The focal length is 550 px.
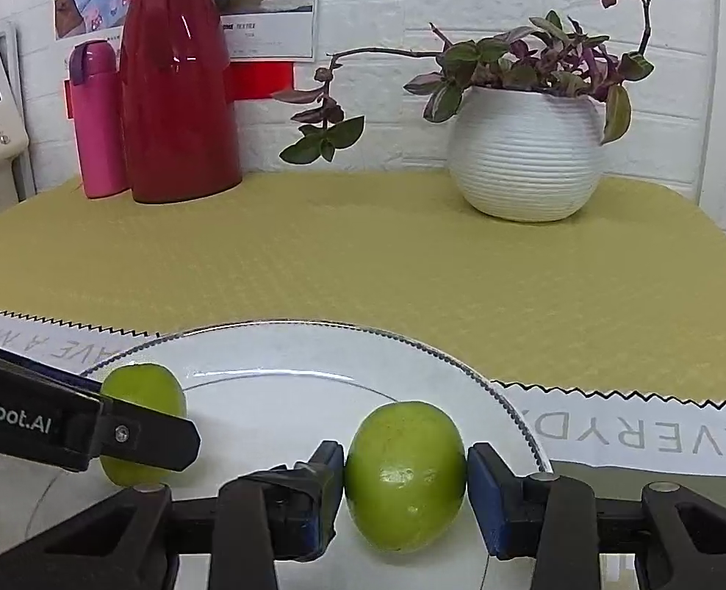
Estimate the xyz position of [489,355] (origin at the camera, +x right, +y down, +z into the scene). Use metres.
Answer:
(0.065, 0.031, 0.275)

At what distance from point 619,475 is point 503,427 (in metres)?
0.059

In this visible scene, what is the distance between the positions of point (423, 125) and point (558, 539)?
1.893ft

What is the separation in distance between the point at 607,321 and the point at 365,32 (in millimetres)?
433

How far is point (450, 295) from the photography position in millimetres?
338

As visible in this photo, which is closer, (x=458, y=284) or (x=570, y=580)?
(x=570, y=580)

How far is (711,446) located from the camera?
0.197 meters

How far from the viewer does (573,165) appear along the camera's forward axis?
0.409m

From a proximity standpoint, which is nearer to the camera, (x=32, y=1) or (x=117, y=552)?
(x=117, y=552)

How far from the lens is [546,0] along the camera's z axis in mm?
499

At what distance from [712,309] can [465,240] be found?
0.195 m

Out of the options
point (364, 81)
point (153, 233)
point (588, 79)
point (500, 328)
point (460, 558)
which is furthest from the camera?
point (364, 81)

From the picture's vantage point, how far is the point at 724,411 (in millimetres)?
215

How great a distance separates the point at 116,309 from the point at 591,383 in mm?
296

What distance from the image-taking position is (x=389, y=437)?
0.452 feet

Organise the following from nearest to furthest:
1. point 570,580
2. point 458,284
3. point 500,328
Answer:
point 570,580, point 500,328, point 458,284

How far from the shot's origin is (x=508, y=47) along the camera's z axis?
356 millimetres

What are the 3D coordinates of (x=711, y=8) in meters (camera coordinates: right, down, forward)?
(0.366, -0.318, 0.443)

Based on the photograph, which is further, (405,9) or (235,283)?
(405,9)

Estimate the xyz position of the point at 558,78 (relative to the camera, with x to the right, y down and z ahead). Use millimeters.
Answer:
(146, -168, 379)

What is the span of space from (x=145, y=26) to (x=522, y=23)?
1.319 ft

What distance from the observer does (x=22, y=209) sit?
635mm

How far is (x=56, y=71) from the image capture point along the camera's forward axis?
677mm
